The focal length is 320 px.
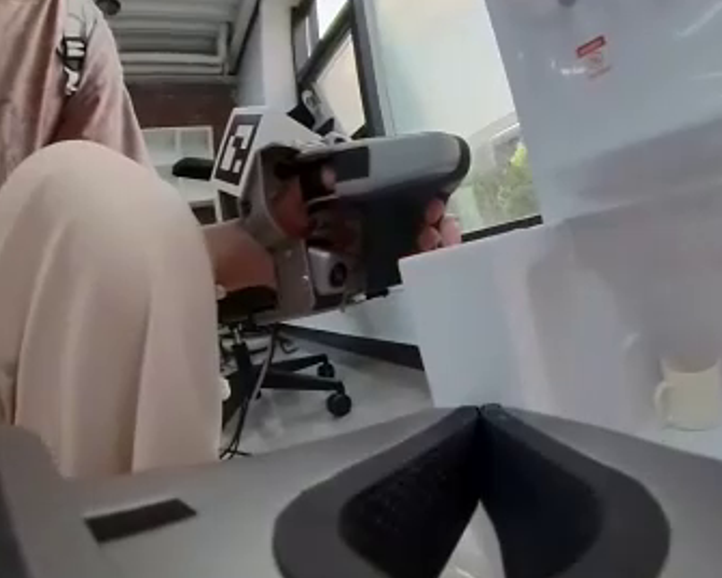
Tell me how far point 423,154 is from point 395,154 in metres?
0.016

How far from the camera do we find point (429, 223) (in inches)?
8.41

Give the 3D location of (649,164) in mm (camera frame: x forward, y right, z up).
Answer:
(184, 229, 101)

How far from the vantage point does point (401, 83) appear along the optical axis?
54.08 inches

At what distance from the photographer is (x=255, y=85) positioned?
238.0cm

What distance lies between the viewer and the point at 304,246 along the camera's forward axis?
0.224m

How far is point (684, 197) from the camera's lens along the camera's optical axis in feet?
0.569

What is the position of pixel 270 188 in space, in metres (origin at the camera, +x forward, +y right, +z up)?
(0.216, -0.061, 0.063)

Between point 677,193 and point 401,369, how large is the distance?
1112 millimetres

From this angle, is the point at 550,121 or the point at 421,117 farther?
the point at 421,117

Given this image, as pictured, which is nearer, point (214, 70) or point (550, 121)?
point (550, 121)

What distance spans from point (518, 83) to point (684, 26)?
18.7 centimetres

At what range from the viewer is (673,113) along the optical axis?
174 millimetres

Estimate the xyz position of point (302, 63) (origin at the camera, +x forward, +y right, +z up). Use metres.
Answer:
(2.201, -0.533, 1.625)

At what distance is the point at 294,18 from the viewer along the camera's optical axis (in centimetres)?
220.3

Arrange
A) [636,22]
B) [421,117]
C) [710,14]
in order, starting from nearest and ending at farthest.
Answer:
[710,14] < [636,22] < [421,117]

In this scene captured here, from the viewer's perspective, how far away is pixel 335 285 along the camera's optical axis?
0.232 metres

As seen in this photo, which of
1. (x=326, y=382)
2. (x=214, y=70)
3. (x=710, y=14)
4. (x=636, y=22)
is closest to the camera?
(x=710, y=14)

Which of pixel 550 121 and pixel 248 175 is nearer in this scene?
pixel 248 175

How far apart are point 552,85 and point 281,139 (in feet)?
0.931

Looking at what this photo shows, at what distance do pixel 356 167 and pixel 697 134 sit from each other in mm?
252

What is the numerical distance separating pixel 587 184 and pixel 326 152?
0.239 metres

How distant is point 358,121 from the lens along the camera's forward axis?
176.9cm
